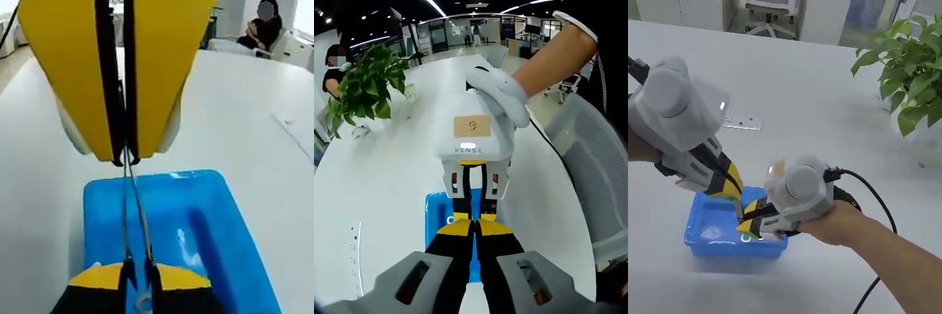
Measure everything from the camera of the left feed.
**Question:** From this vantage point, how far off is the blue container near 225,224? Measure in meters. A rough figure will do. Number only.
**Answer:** 0.18

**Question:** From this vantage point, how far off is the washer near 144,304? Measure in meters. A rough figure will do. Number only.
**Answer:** 0.15

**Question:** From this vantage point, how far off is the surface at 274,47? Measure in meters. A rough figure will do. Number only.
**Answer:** 1.93

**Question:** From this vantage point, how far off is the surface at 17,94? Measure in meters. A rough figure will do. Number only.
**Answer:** 0.41

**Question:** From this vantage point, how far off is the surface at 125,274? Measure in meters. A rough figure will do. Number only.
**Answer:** 0.09

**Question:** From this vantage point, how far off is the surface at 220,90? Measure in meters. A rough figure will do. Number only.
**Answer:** 0.47

